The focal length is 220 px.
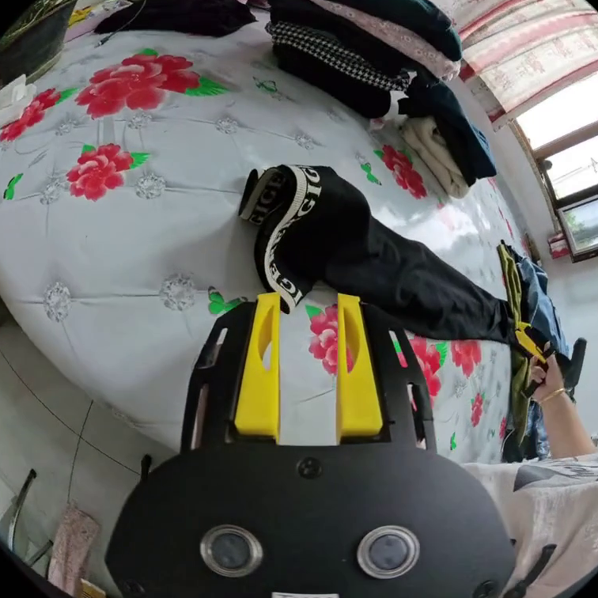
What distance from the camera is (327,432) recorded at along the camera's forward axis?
270mm

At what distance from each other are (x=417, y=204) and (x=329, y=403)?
51.2 centimetres

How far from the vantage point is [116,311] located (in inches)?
7.49

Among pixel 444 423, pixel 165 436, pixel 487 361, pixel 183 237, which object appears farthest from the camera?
pixel 487 361

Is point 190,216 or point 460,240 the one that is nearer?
point 190,216

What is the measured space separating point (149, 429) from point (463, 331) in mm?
638

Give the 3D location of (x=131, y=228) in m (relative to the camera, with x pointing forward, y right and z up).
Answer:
(0.211, -0.195, 0.080)

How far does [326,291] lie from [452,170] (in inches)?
25.20

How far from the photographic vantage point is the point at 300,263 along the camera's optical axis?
0.922 ft

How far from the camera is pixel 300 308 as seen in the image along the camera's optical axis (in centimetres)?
29.0

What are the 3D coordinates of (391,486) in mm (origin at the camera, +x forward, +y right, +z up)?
(41, 22, -47)

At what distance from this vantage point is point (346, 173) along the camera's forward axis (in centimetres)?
38.9

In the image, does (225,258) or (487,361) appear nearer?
(225,258)

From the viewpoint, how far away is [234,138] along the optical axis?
294 mm

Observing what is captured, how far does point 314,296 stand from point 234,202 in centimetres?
16.7

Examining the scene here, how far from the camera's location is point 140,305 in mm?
204

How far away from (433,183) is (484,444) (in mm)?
939

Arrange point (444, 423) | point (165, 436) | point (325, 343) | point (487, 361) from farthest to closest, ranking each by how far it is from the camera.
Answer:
1. point (487, 361)
2. point (444, 423)
3. point (325, 343)
4. point (165, 436)

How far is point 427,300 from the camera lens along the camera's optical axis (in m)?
0.391

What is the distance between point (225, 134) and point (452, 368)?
2.139ft

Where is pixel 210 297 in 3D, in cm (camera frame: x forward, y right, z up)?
(24.2, -10.0, 0.2)

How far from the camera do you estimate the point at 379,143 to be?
1.582 feet
